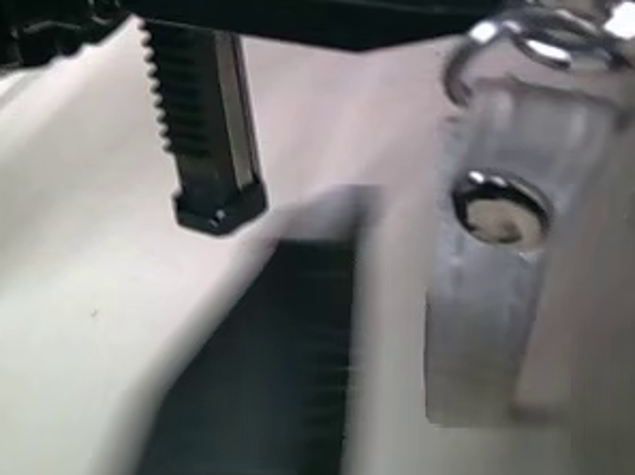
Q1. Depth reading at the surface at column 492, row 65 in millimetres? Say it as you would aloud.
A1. sixty-six millimetres

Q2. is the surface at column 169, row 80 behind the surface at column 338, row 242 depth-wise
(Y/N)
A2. Y

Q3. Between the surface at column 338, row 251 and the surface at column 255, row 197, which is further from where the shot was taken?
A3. the surface at column 255, row 197

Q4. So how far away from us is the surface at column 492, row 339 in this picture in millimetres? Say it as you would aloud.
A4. eighty-three millimetres

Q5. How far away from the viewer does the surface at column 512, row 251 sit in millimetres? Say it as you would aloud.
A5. seventy-three millimetres

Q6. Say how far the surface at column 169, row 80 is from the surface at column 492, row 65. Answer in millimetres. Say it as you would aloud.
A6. fifty-one millimetres

